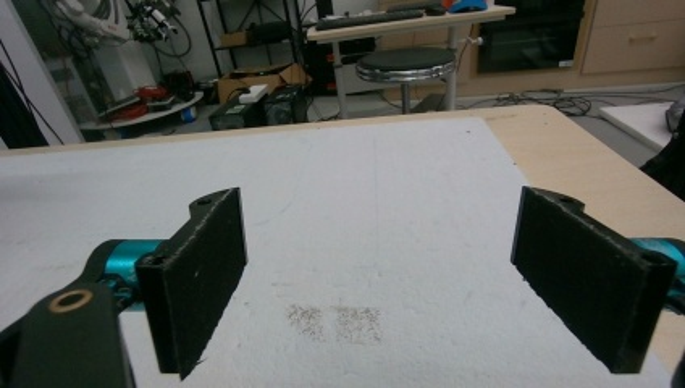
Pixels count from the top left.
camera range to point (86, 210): 333 millimeters.
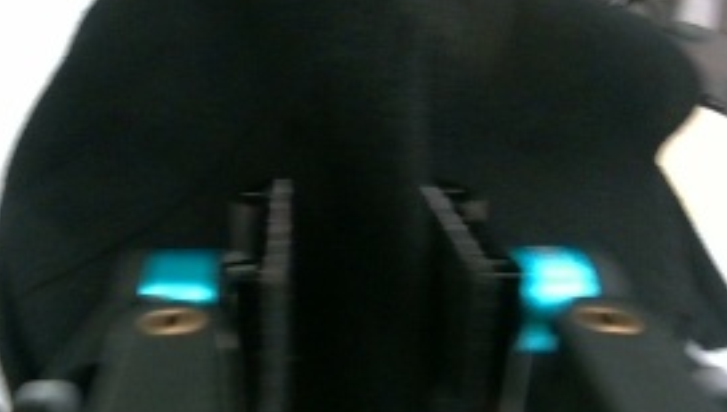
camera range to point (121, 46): 113 millimeters.
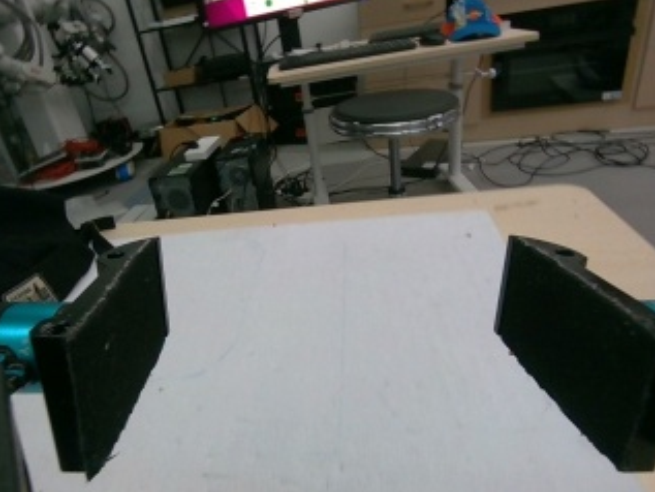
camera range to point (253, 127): 2713 millimeters.
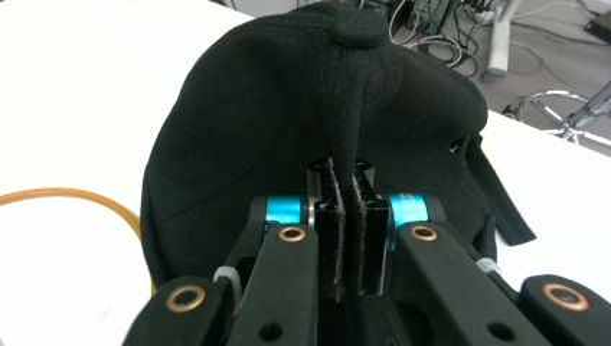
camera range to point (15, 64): 260 millimeters.
